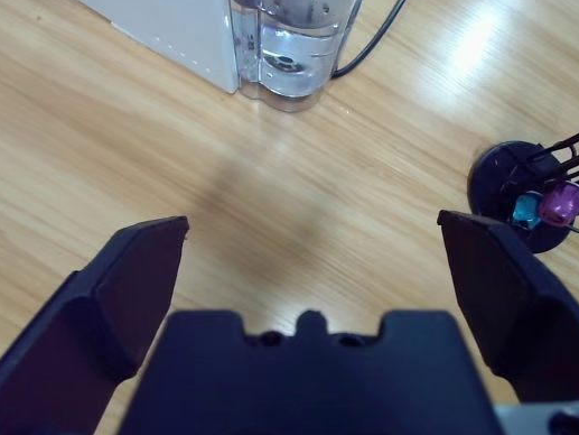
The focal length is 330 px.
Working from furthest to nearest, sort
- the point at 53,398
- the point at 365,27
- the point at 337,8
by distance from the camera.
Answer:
the point at 365,27, the point at 337,8, the point at 53,398

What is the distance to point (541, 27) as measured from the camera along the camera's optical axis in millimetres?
358

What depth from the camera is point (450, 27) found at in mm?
347

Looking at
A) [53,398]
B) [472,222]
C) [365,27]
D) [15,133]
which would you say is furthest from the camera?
[365,27]

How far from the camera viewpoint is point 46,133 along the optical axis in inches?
11.31

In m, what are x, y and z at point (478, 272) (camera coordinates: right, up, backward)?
(0.053, -0.016, -0.090)

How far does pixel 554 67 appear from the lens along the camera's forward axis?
349mm

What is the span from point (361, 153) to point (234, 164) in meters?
0.115

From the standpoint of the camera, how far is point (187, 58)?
0.950 ft

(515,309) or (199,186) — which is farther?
(199,186)

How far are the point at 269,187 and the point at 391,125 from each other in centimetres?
13.3

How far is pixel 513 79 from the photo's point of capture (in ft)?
1.118

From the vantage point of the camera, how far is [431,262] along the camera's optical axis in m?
0.291

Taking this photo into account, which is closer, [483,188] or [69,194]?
[69,194]

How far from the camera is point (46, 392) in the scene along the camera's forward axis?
2.48 inches

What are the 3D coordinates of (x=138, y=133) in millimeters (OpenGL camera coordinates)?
(-127, 70, -294)

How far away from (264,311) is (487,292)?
20.7 centimetres

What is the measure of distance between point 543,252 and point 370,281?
177 millimetres

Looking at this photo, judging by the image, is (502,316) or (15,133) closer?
(502,316)

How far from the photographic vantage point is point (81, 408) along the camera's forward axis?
72mm

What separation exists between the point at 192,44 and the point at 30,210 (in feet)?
0.593

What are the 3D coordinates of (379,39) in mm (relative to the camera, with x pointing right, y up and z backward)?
(88, 175, -332)

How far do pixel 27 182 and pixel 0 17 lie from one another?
0.159m
